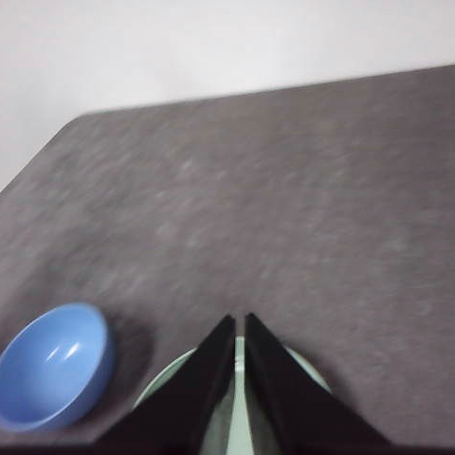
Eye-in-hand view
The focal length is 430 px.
[request] Break down the path from the hand to the blue bowl seen at column 50, row 374 into its three gripper-frame parts. Use a full sentence.
[reply] The displacement from the fingertips to the blue bowl seen at column 50, row 374 in the end-effector frame is 21.3 centimetres to the left, 26.3 centimetres down and 29.1 centimetres forward.
